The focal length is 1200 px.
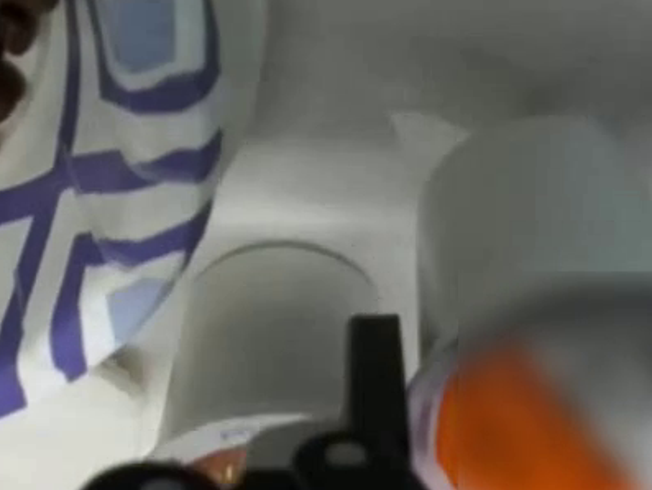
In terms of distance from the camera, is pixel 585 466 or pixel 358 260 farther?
pixel 358 260

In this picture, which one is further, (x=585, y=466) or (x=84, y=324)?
(x=84, y=324)

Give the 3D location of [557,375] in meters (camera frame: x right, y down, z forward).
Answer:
(0.029, 0.016, 0.148)

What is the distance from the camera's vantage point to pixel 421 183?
0.208 m

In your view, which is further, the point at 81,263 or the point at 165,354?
the point at 165,354

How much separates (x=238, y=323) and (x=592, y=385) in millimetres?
73

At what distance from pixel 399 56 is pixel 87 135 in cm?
5.0

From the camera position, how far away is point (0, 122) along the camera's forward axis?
193 millimetres

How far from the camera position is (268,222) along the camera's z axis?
0.214 m

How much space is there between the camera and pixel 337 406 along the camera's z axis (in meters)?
0.188

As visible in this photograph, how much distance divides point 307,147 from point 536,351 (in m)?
0.070

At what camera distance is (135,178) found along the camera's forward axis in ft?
0.533

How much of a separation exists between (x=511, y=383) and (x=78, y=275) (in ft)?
0.223

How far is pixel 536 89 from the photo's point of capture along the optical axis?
194 mm

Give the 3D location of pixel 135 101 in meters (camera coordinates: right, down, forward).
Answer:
(-0.024, -0.018, 0.153)

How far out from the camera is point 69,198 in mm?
182

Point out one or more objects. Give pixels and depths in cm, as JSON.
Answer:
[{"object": "orange pod", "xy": [560, 372], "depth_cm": 14.7}]

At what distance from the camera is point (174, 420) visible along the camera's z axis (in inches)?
7.56
